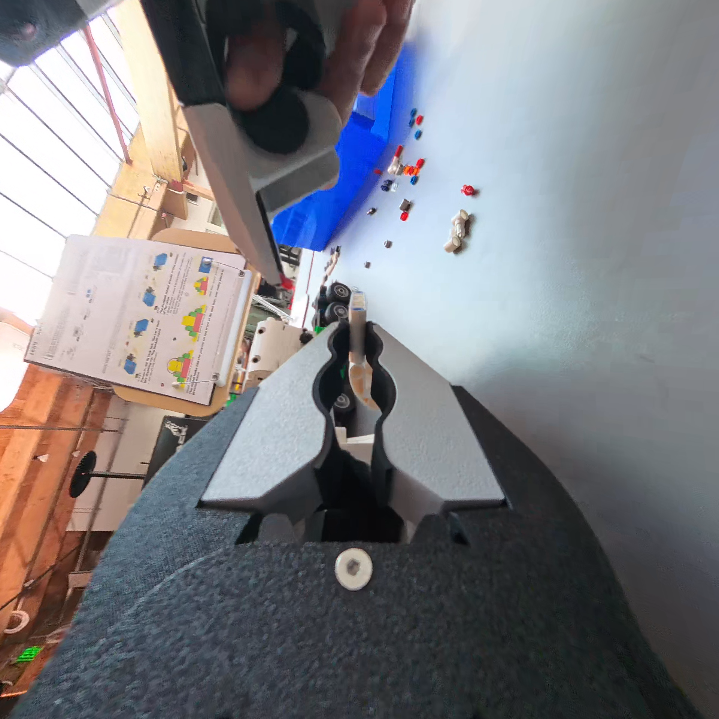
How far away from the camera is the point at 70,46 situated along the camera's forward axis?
14.760ft

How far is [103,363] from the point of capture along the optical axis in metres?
0.58

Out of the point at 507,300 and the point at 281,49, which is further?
the point at 507,300

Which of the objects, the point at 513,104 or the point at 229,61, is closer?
the point at 229,61

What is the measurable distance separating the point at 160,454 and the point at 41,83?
787.9 centimetres

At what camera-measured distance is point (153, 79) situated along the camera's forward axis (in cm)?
497.7

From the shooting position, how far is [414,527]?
73 millimetres

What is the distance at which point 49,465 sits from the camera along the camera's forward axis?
498.0 centimetres

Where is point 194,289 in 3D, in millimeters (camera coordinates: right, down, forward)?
(-311, -132, 568)

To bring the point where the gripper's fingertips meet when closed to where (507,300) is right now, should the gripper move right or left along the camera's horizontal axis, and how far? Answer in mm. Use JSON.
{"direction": "right", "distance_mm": 71}

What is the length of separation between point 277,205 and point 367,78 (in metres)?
0.08

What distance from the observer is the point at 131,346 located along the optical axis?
57.2 centimetres

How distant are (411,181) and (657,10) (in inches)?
6.84

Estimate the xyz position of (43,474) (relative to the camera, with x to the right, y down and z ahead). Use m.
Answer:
(-5.111, 1.863, 4.881)

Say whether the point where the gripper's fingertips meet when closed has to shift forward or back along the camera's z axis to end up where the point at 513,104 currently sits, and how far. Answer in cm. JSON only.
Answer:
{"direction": "forward", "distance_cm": 1.9}

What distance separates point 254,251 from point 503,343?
0.390 feet

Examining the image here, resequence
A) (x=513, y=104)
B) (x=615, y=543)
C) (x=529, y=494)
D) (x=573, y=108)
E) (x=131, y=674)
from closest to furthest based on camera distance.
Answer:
1. (x=131, y=674)
2. (x=529, y=494)
3. (x=615, y=543)
4. (x=573, y=108)
5. (x=513, y=104)

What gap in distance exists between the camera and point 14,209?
4644 mm

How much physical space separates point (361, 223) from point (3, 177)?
7175 mm

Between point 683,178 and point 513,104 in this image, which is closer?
point 683,178

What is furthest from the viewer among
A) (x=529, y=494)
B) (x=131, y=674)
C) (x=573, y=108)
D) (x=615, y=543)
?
(x=573, y=108)

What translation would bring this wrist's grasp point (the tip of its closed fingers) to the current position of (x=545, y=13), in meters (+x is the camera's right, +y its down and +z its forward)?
(0.101, -0.174, 0.012)

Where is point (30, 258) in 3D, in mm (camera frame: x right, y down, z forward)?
(-5226, -1597, 4792)

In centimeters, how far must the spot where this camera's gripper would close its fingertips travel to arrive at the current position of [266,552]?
11.3

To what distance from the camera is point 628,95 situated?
0.373ft

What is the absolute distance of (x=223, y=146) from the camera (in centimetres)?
11.1

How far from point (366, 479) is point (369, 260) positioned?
28.1cm
